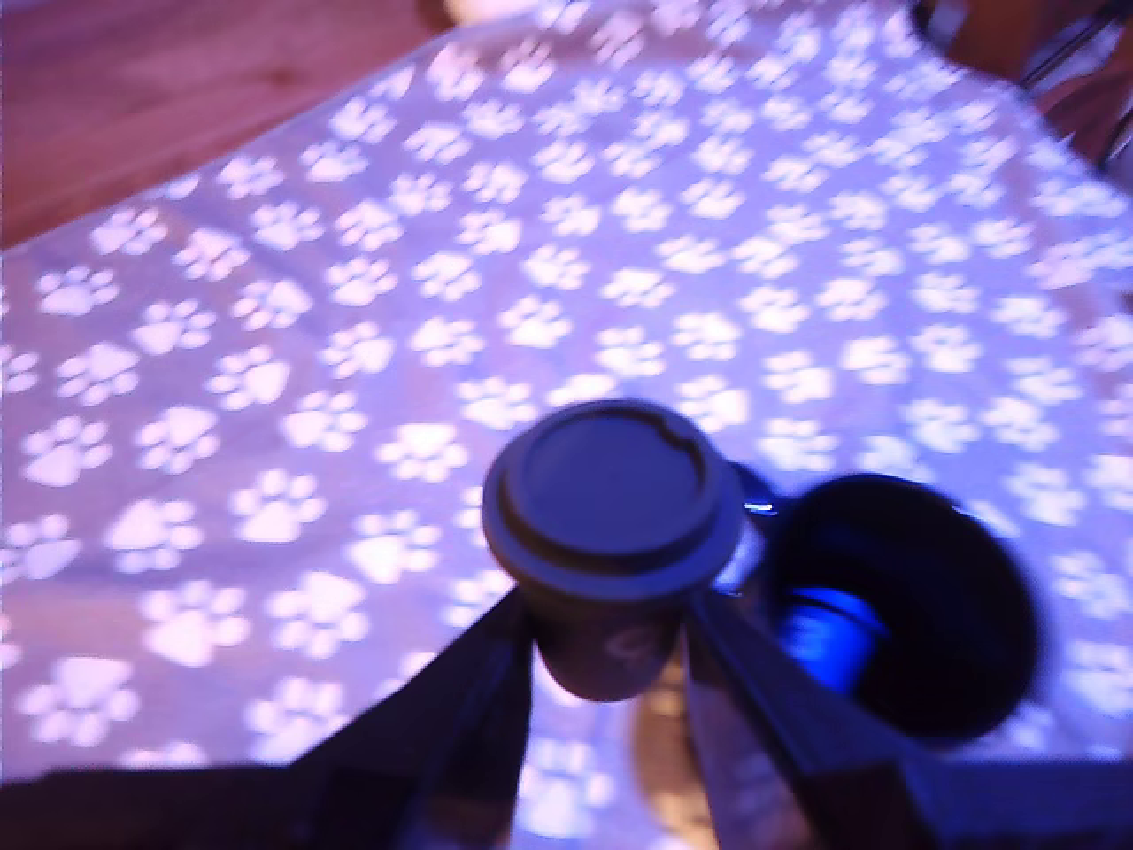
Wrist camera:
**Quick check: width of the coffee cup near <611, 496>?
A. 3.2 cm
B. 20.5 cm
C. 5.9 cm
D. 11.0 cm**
A. 3.2 cm

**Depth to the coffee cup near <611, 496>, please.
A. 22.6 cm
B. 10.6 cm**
B. 10.6 cm

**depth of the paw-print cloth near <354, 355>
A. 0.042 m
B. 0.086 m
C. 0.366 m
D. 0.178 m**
C. 0.366 m

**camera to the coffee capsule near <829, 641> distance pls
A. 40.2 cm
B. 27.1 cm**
B. 27.1 cm

